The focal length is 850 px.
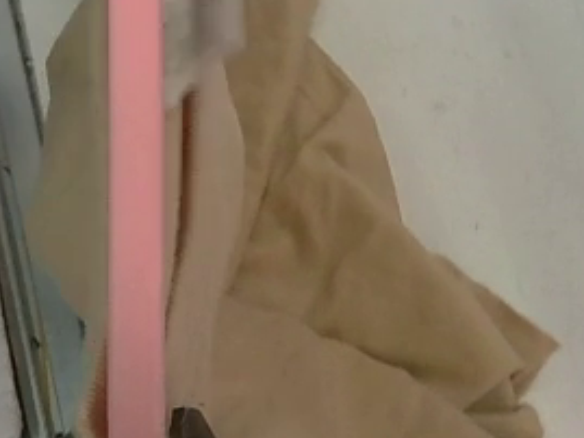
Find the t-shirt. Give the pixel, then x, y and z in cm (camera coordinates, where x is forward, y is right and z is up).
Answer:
[357,341], at (40.4, 3.0, -5.8)

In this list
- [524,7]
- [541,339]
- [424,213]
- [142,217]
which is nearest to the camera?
[142,217]

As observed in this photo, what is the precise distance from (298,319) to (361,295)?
0.105 ft

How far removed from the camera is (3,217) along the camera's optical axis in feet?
1.506

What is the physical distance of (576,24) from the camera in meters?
0.468

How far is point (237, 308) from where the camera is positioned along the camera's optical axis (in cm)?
40.4

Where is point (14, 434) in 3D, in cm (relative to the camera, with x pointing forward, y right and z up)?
(40.8, -14.0, -10.9)

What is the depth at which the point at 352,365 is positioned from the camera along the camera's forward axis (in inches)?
15.28

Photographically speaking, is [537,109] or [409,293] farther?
[537,109]

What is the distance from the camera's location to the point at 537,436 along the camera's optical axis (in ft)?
1.221

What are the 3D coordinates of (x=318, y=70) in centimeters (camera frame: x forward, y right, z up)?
(45.9, 1.2, 7.6)

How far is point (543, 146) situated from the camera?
1.460 ft

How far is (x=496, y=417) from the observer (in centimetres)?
37.6

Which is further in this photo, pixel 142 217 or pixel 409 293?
pixel 409 293

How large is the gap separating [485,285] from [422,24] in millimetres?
145

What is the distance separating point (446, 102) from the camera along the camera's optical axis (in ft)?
1.500

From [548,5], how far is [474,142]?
0.278 ft
